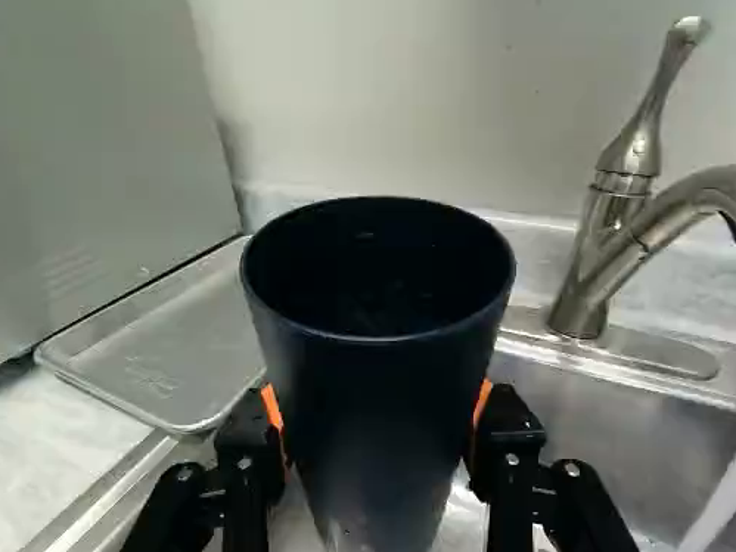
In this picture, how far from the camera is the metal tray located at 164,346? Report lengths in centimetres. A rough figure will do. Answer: Approx. 39 centimetres
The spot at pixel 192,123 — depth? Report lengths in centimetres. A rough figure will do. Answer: Approx. 46 centimetres
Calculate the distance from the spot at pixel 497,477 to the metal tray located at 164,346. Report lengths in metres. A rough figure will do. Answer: Approx. 0.39 metres
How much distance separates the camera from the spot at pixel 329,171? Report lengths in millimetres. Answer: Approx. 536 millimetres
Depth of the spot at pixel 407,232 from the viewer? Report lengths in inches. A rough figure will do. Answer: Approx. 6 inches
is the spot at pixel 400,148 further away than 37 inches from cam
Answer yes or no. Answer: No
